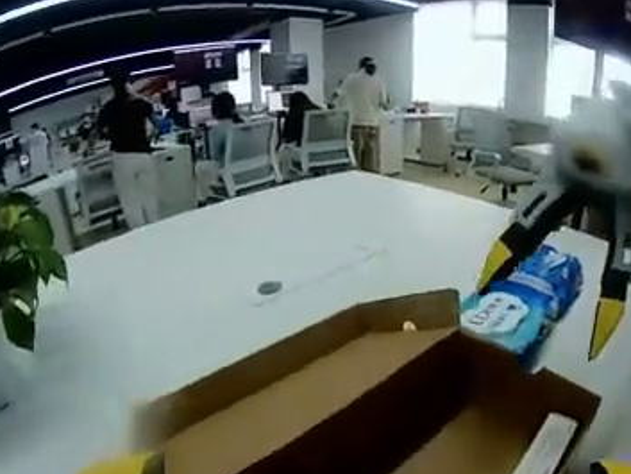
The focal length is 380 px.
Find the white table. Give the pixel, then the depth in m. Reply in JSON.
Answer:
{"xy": [236, 253], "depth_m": 0.765}

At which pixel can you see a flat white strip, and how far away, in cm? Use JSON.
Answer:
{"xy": [531, 471], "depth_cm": 19.5}

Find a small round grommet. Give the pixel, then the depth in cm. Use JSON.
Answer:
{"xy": [269, 288], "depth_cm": 61.3}

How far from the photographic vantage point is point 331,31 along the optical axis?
5.843 meters

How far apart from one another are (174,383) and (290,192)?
0.823 m

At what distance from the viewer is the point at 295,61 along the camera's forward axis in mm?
3552

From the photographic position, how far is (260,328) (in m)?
0.514

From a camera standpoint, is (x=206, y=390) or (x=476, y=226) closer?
(x=206, y=390)

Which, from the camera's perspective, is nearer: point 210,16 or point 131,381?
point 131,381

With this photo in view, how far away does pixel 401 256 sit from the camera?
0.685 metres

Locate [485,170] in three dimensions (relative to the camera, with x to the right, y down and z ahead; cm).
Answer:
(136.2, -57.5, 283.4)

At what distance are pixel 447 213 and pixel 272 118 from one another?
7.114 feet

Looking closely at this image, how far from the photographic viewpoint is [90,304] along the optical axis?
617 millimetres

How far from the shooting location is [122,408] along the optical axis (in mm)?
377

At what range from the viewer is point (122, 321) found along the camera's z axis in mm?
559

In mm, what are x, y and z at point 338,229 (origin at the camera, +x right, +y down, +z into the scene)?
(51, -16, 832)

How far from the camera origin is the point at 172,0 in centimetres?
391.6

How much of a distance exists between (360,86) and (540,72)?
87.04 inches

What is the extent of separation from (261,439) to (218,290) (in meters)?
0.401

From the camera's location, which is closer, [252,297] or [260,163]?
[252,297]
